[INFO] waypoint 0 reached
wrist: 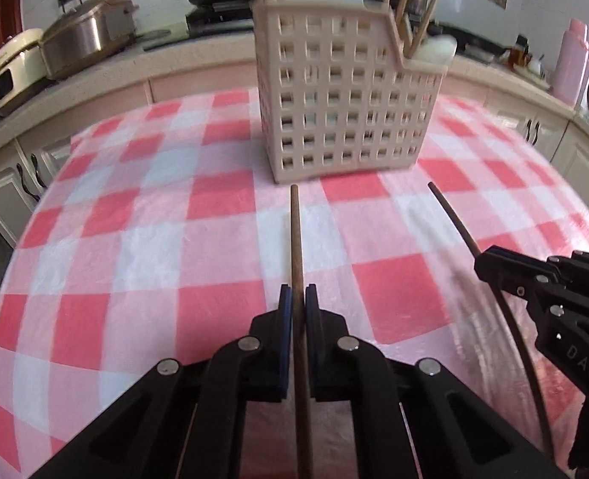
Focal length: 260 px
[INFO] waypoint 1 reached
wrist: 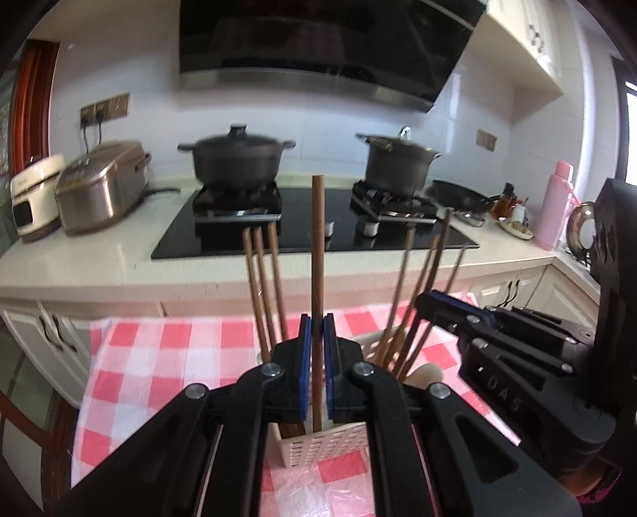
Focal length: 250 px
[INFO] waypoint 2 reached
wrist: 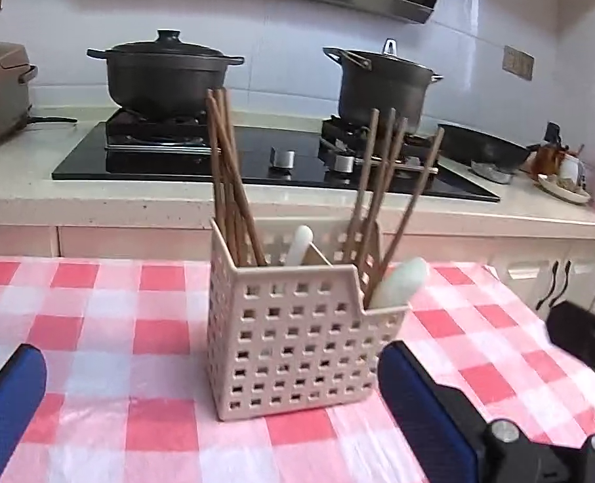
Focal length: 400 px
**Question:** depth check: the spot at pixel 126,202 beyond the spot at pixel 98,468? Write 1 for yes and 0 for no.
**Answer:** 1

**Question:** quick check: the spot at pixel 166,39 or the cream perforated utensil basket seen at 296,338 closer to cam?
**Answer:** The cream perforated utensil basket seen at 296,338.

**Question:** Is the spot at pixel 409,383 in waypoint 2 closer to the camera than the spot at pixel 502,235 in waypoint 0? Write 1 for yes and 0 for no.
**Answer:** 1

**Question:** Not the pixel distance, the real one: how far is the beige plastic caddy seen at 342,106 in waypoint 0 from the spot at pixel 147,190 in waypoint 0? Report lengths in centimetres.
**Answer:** 18.7 cm.

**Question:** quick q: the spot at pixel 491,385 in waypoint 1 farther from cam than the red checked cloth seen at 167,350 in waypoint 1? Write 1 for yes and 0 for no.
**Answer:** 0

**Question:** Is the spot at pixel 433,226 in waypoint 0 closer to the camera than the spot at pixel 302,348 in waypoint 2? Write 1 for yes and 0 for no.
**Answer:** 1

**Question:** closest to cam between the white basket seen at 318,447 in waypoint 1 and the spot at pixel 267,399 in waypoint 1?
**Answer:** The spot at pixel 267,399 in waypoint 1.

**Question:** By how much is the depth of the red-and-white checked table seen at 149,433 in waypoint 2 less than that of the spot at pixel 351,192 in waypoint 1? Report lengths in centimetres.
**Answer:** 57.6 cm.

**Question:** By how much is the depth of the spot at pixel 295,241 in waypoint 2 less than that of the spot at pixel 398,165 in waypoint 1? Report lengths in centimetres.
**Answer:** 28.3 cm.

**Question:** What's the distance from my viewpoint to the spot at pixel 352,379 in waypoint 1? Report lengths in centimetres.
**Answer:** 7.6 cm.

